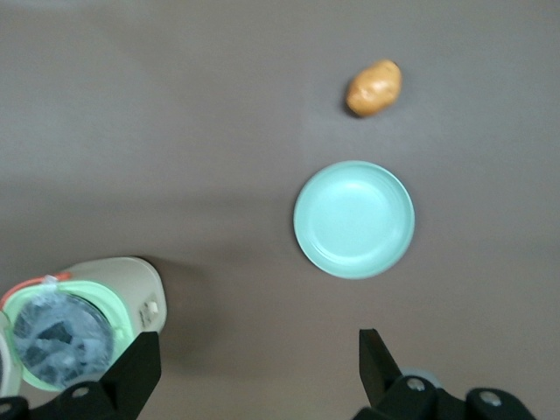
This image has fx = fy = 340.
Relative to the camera, the button near x=150, y=307 sits at a depth of 542 mm.
The cooker near x=83, y=320 lies at roughly 446 mm from the camera.
The depth at the pale green plate near x=353, y=220 is 578 mm.
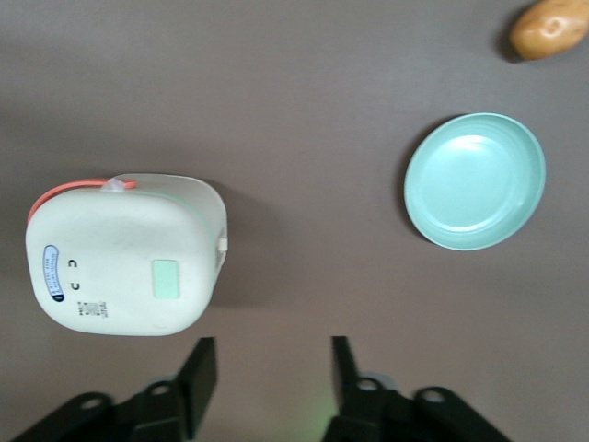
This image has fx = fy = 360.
Relative to the camera, the cooker near x=101, y=229 sits at a depth of 347 mm.
The surface at x=568, y=343 lies at roughly 605 mm from the camera.
The depth at the surface at x=97, y=161 is 507 mm.
